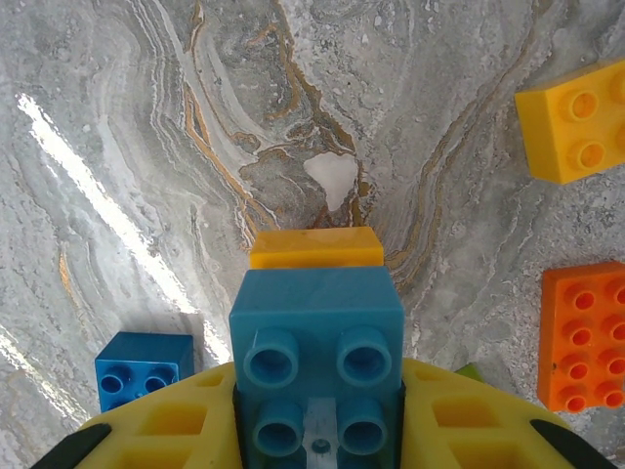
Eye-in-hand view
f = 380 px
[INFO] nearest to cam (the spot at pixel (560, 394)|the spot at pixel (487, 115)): spot at pixel (487, 115)
